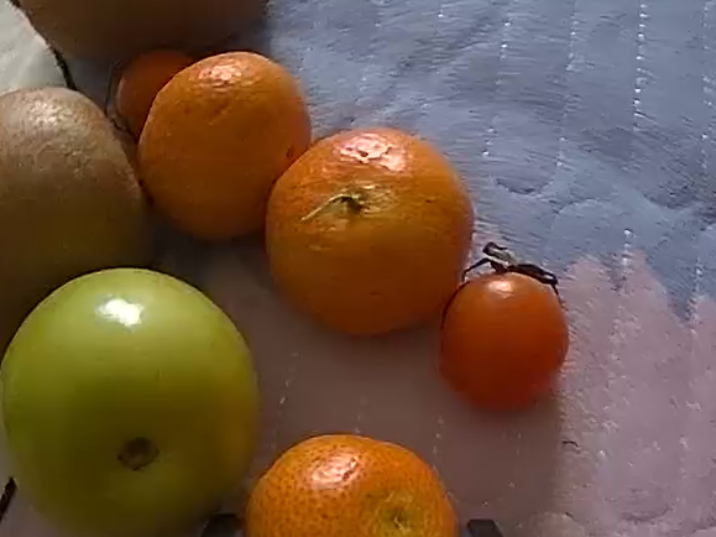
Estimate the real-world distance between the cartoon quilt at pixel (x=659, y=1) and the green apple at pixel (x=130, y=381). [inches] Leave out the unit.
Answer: 6.0
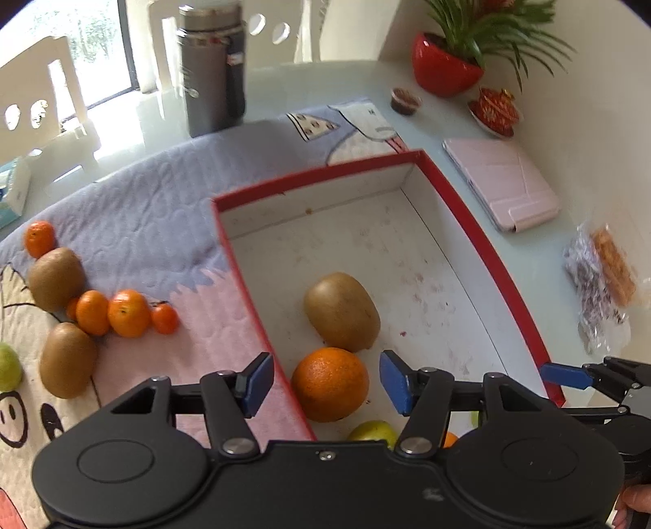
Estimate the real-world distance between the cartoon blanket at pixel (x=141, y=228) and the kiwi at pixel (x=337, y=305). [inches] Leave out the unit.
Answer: 8.4
